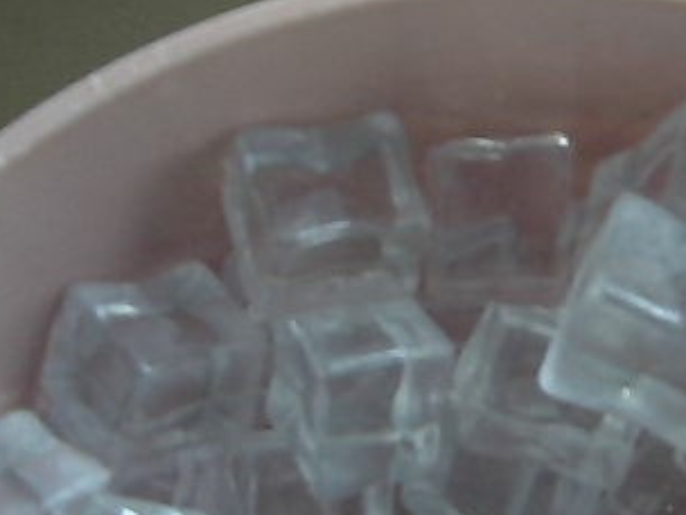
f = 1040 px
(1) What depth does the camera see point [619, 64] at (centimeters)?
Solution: 14.3 centimetres
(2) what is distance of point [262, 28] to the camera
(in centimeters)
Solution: 13.9 centimetres
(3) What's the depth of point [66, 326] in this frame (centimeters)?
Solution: 15.4 centimetres
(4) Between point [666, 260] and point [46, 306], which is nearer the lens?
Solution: point [666, 260]
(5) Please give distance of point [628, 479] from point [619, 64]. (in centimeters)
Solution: 6.0 centimetres
